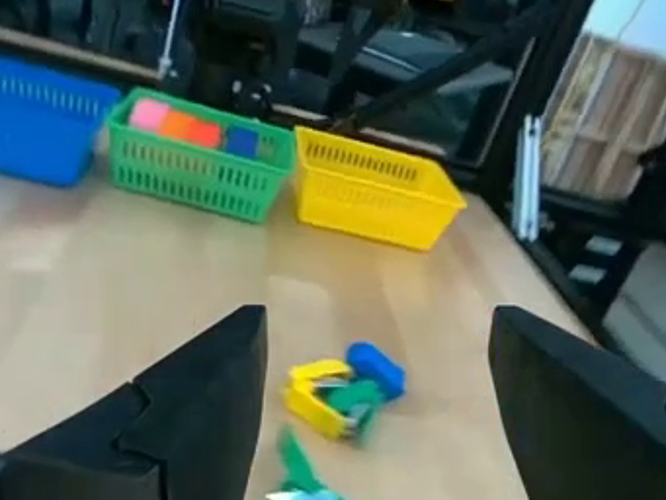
[request] Is the gripper positioned left of the green basket at (170, 168)?
[reply] No
[request] For a robot that picked up the yellow basket at (375, 194), which way would it carry it to reach the green basket at (170, 168), left or right in the frame?
[reply] Left
[request] Say the robot moves its gripper 600 millimeters forward in the direction it's pointing. Would the fingertips end up short of where they'd be level with the yellow basket at (375, 194)?
[reply] No
